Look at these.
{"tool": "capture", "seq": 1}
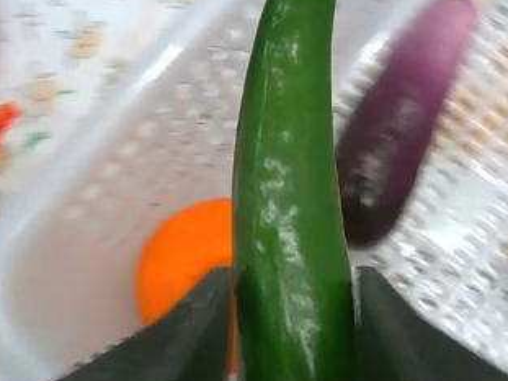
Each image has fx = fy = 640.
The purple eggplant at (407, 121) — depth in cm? 28.6 cm
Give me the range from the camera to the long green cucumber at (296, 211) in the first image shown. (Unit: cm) 14.1 cm
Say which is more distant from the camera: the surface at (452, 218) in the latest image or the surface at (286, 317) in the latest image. the surface at (452, 218) in the latest image
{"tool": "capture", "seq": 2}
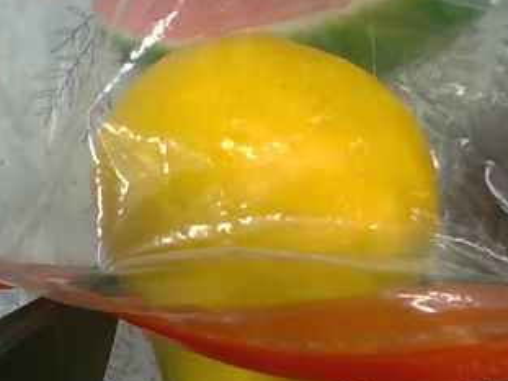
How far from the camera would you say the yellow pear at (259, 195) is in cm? 11.8 cm
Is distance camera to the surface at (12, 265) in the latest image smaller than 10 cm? no
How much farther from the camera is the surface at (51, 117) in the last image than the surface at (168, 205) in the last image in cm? 6.5 cm
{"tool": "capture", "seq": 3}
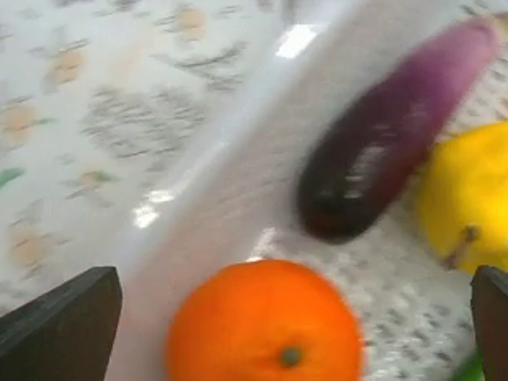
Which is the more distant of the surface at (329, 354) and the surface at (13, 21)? the surface at (13, 21)
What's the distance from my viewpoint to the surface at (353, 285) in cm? 30.8 cm
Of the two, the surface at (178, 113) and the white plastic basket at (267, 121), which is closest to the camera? the white plastic basket at (267, 121)
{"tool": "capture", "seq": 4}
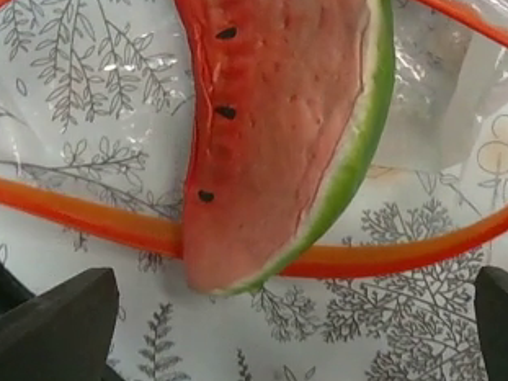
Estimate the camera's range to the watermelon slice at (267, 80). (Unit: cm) 18.4 cm
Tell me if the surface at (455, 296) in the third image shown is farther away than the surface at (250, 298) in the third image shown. yes
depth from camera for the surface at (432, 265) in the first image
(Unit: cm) 31.7 cm
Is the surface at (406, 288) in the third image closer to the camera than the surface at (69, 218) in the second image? no
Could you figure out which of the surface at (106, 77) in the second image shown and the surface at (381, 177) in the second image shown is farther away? the surface at (106, 77) in the second image shown
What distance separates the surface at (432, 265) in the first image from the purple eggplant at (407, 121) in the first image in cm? 7.9 cm
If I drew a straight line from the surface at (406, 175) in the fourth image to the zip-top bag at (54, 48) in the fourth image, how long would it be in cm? 12.1 cm
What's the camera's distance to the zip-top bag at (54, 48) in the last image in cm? 21.0 cm
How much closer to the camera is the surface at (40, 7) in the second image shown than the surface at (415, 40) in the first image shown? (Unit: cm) 10.9 cm
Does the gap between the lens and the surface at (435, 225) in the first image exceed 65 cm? no
